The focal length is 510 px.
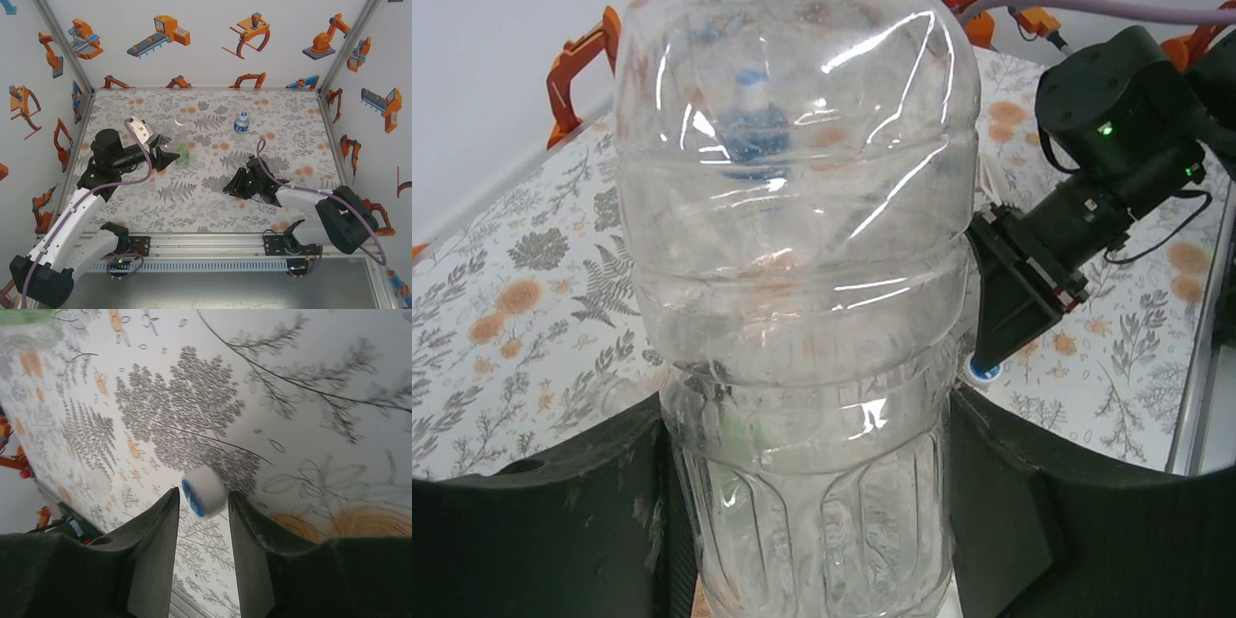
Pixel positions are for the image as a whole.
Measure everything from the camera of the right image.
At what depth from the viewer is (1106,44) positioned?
29.4cm

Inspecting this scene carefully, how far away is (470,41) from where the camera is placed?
0.518 metres

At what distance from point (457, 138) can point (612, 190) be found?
17.0cm

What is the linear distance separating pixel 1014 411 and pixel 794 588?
0.351 metres

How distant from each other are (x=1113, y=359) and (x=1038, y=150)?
0.882ft

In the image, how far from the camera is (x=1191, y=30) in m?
0.623

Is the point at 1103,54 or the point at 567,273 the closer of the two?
the point at 1103,54

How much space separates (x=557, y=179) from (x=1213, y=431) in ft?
2.273

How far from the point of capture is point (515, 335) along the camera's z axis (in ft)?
1.541

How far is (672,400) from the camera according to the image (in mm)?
112

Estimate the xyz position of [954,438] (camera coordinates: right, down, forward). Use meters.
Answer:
(0.031, 0.029, 0.115)

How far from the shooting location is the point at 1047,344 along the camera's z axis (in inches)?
17.62

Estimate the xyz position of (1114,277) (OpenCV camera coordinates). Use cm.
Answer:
(28.5, -3.1, 48.3)

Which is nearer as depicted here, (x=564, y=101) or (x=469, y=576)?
(x=469, y=576)

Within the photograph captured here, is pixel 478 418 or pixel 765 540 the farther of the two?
pixel 478 418

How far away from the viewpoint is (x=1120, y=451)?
39.5 cm

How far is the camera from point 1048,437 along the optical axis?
9.0 cm
